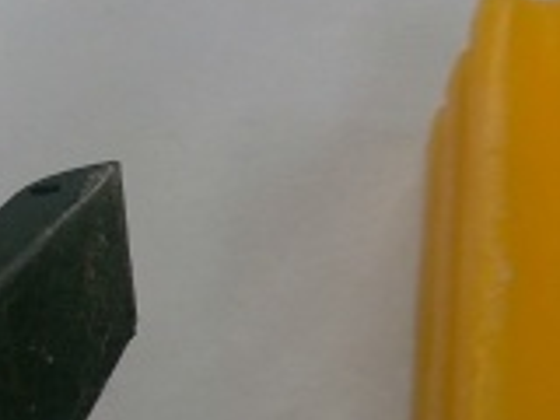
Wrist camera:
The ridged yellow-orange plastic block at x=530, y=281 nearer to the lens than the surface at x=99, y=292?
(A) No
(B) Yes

A

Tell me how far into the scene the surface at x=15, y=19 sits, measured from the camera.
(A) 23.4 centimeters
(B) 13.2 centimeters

A

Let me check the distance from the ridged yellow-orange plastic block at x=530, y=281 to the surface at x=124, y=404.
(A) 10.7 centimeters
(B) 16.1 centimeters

A

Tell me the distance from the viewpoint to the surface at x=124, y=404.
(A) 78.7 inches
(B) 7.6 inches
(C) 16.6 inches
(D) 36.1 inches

B

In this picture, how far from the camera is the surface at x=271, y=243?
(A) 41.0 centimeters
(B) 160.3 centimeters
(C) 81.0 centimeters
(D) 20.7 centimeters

D

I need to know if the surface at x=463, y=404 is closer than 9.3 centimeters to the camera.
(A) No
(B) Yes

A

